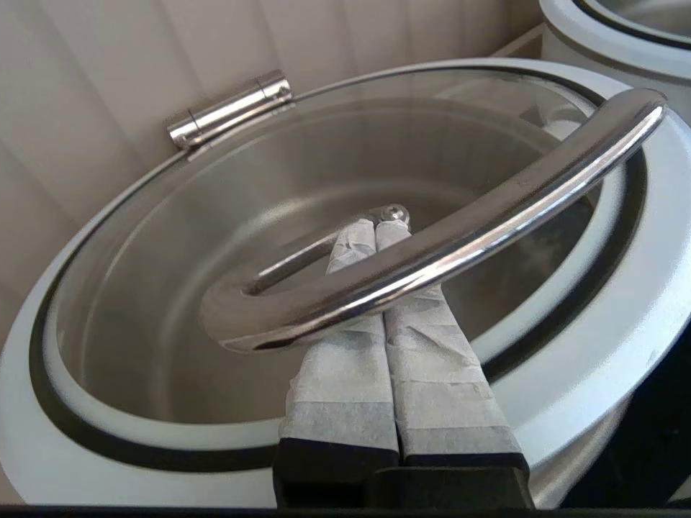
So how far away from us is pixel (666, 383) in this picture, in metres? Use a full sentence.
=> Looking through the camera, pixel (666, 383) is about 0.304 m away.
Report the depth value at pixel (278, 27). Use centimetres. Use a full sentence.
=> From where the picture was taken, pixel (278, 27) is about 42.1 cm away.
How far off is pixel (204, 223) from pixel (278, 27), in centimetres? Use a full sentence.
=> The 3D distance between pixel (278, 27) and pixel (204, 223) comes to 19.2 cm.
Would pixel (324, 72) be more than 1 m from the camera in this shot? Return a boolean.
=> false
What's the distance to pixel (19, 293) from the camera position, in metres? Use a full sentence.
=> From the lens, pixel (19, 293) is about 0.401 m away.
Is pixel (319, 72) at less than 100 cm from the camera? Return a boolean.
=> true
